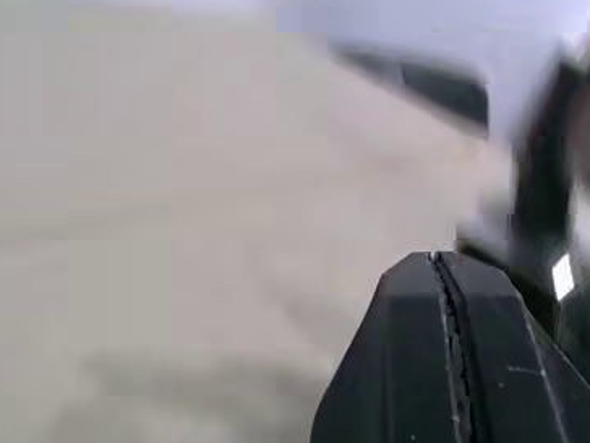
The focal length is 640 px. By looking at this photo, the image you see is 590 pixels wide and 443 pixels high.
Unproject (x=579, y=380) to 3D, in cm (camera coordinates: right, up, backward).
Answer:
(3.1, -1.7, -6.5)

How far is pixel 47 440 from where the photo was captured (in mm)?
210

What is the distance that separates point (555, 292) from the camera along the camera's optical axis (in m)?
0.17

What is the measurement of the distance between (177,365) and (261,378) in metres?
0.03

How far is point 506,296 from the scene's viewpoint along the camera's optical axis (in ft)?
0.25

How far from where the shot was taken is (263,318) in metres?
0.29

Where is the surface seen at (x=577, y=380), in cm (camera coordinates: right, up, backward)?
(3.0, -1.7, -6.5)

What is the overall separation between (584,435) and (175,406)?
0.640 feet

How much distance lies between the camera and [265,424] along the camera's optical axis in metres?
0.24

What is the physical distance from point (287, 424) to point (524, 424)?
19.2 centimetres

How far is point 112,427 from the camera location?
22.0 cm

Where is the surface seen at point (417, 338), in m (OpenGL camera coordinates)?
(0.013, -0.013, -0.068)

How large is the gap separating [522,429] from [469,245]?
14.4 centimetres

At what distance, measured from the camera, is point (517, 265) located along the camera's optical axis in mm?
181

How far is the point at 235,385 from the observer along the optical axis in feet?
0.82

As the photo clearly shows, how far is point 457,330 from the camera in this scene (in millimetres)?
71
